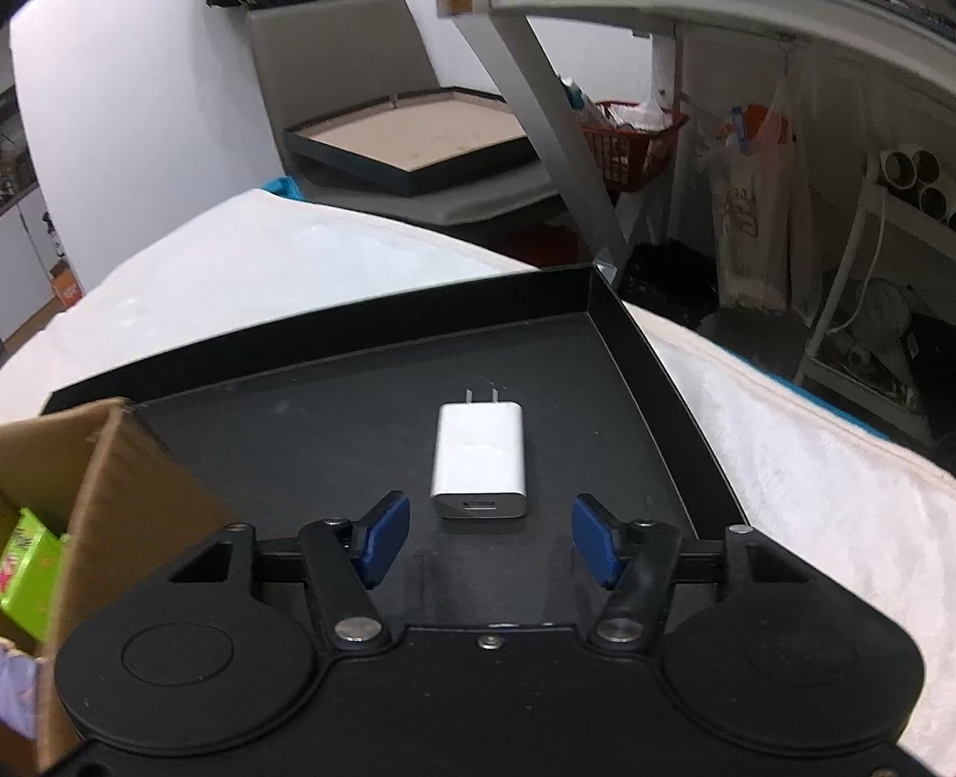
[request] would the box @ (124, 489) travel farther from the camera or closer to it on its way to the tray @ (426, 141)?
[reply] Farther.
[request] Which horizontal direction does the box @ (124, 489) take toward the white charger in this image, right or left?
[reply] Right.
[request] is the white charger closer to the camera than the tray @ (426, 141) or farther? one word please
[reply] Closer.
[request] Considering only the image's vertical axis, to reach the box @ (124, 489), which way does the tray @ (426, 141) need to move?
[reply] Down.
[request] Which vertical direction in the frame gets the white charger over to the tray @ (426, 141)?
[reply] Up.
[request] Is the white charger thinner than 8 centimeters in width?
[reply] Yes.
